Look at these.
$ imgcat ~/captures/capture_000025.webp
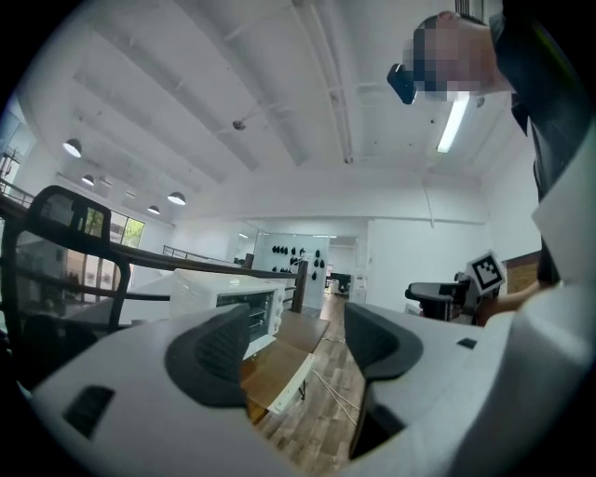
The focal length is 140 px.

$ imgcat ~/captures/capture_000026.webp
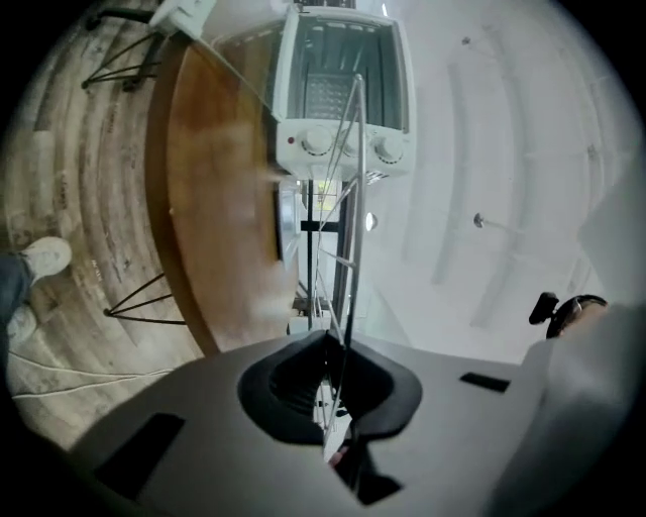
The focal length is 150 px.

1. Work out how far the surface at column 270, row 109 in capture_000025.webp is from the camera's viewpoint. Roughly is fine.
Somewhere near 1.9 meters.
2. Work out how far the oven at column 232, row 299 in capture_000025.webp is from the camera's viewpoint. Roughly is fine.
Roughly 0.6 meters from the viewpoint.
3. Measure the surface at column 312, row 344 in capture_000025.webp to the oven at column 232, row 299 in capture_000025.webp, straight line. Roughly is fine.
Estimated: 0.4 meters.
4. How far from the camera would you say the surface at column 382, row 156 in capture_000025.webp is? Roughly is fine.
Around 2.4 meters.
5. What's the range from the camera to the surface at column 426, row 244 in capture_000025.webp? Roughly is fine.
About 1.9 meters.
